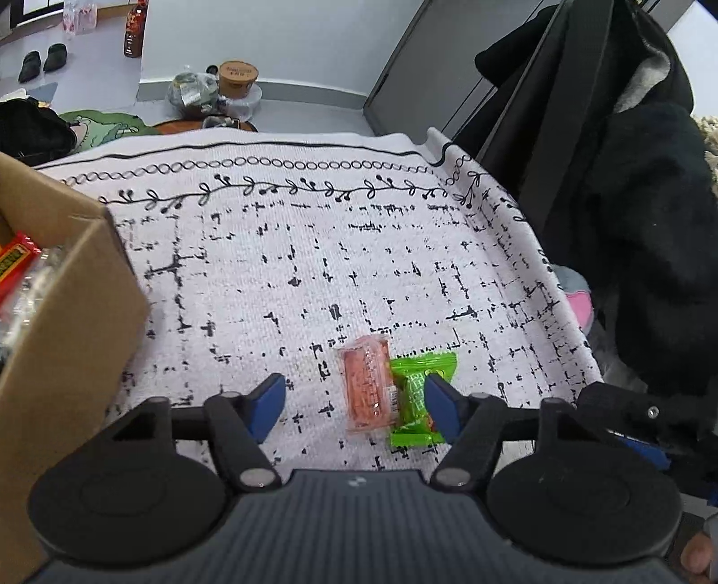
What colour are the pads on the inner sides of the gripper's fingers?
The pads are blue.
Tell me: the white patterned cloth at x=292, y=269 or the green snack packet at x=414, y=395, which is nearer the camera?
the green snack packet
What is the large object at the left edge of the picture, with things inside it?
It is an open cardboard box.
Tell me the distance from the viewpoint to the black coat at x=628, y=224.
approximately 220 mm
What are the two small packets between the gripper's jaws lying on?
They are lying on a patterned cloth.
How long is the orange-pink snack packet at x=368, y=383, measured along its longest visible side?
approximately 57 mm
